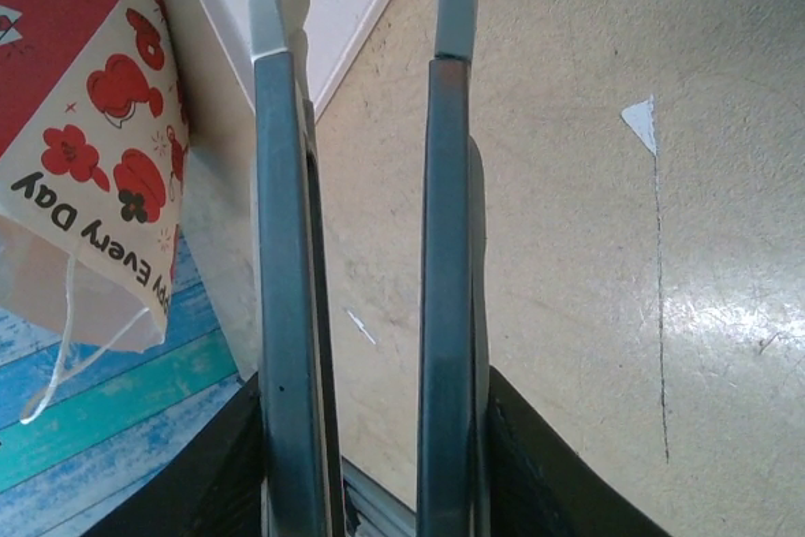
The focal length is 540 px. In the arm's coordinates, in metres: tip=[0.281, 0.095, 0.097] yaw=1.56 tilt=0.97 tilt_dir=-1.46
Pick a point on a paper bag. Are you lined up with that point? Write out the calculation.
Paper bag: at (59, 131)
Spot straight below the gripper: (670, 219)
Error right in the image ≈ -0.328 m
Error up in the image ≈ -0.066 m (measured parallel to the ground, though from here the point appears above the landing spot)
Image right, in the arm's axes = (cos(yaw), sin(yaw)) = (cos(1.56), sin(1.56)) = (0.011, 1.000)
Image up, in the arm's axes = (-sin(yaw), cos(yaw)) = (-1.000, 0.011)
Move = error right * image right + error up * image up = -0.328 * (0.011, 1.000) + (-0.066) * (-1.000, 0.011) = (0.062, -0.329) m
Target = tip + move = (0.281, 0.095) + (0.062, -0.329) = (0.343, -0.234) m
Length of the move = sqrt(0.062^2 + (-0.329)^2) = 0.335 m
Lined up (within 0.02 m)? 0.335 >= 0.02, so no
